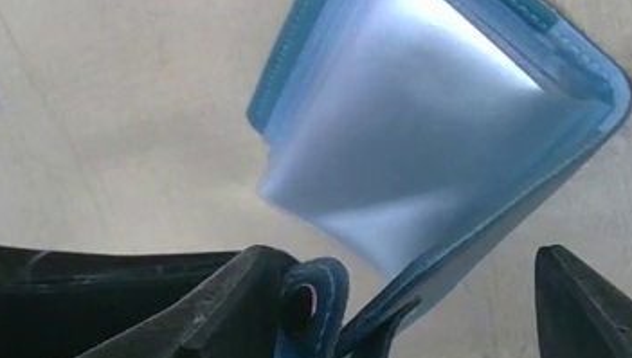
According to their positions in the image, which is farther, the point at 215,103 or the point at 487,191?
the point at 215,103

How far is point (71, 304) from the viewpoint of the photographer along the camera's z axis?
0.609ft

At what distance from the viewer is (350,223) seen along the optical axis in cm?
22.7

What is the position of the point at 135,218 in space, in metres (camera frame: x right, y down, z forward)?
(-0.077, 0.017, 0.352)

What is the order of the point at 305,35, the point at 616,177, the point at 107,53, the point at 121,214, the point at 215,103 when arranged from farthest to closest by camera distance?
the point at 121,214 > the point at 107,53 > the point at 215,103 > the point at 305,35 > the point at 616,177

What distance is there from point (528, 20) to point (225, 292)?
100 millimetres

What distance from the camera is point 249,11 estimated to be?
0.24 m

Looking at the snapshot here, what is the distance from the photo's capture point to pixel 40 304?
7.30 inches

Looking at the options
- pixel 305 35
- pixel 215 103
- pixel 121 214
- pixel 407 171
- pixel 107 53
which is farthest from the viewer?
pixel 121 214

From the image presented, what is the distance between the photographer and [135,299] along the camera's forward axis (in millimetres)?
184

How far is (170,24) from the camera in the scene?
26.7 cm

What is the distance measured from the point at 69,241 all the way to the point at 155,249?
0.254ft

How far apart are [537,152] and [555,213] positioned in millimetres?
26

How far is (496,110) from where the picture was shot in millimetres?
181

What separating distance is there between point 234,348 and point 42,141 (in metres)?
0.28

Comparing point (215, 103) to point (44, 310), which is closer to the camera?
point (44, 310)

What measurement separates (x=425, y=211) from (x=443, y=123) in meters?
0.03

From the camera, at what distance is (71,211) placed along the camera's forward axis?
39.0cm

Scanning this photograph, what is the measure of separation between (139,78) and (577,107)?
0.17 m

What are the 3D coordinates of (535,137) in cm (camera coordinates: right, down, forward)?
(5.2, -1.0, 18.0)

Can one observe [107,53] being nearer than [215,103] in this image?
No

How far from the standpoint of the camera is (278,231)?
0.29 meters

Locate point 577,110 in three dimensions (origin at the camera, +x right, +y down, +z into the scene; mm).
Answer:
(59, -16, 172)
